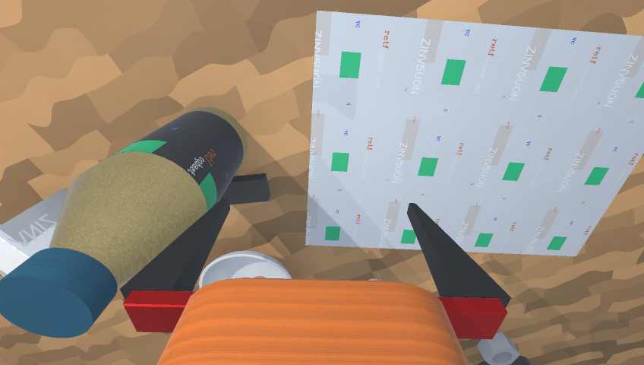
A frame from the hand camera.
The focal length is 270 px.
Measured left/right from the fingertips, the nut at (498, 347) sits 22.6 cm to the right.
The gripper's remaining advance to be level with the spot at pixel (437, 148) is 10.0 cm.
Measured along the approach axis, the fingertips are short of the block at (247, 189) by 8.4 cm.
